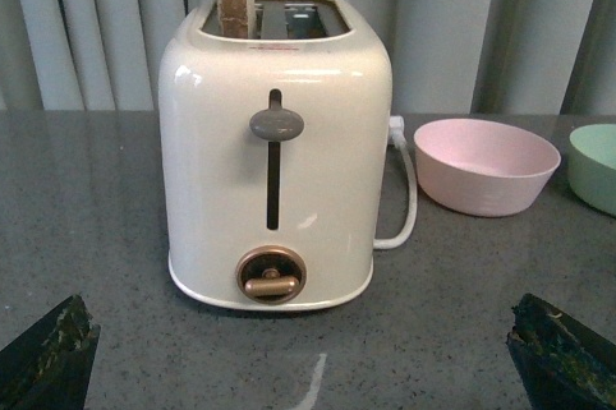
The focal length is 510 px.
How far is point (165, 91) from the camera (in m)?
0.256
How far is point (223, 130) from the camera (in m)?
0.246
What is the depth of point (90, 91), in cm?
62.5
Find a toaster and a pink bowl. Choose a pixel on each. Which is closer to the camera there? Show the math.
Toaster: pixel (275, 118), depth ≈ 22.3 cm
Pink bowl: pixel (456, 171), depth ≈ 39.6 cm
Compare the depths: 22.3 < 39.6
Answer: toaster
